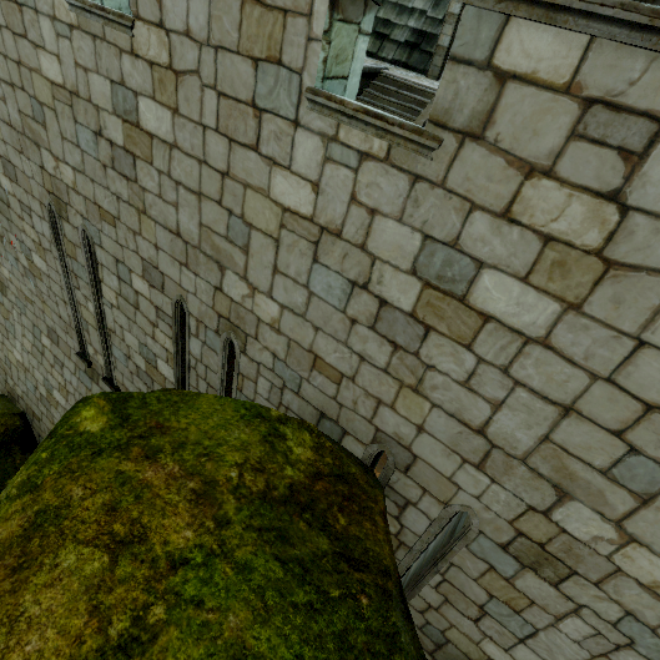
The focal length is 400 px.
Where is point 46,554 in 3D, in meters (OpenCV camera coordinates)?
(-1.66, 1.31, 2.44)

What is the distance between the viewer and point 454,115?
2.43m

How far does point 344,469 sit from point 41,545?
7.86 feet

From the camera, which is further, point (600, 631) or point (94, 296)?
point (94, 296)

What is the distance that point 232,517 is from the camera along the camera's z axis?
279cm

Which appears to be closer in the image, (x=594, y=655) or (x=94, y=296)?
(x=594, y=655)

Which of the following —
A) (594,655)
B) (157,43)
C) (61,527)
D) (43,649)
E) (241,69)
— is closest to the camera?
(43,649)

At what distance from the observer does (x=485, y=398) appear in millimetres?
3243

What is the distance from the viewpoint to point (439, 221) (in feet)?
9.20

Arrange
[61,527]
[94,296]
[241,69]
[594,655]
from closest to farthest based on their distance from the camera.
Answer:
1. [61,527]
2. [241,69]
3. [594,655]
4. [94,296]

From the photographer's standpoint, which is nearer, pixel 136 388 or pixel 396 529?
pixel 396 529

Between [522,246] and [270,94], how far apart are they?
228 cm

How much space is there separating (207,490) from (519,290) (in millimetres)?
2582

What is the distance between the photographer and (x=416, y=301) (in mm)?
3226

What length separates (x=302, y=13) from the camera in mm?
2688

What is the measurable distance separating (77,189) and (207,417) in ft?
14.2

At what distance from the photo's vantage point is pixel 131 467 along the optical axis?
2.92m

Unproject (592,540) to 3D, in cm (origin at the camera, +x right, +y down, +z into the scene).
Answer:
(209, 166, 326)

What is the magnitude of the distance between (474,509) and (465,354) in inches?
66.7

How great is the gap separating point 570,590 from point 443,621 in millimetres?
2026

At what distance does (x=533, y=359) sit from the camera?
2868 millimetres

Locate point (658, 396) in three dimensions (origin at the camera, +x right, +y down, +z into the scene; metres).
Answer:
(2.04, 0.40, 2.49)

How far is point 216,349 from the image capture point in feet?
17.7
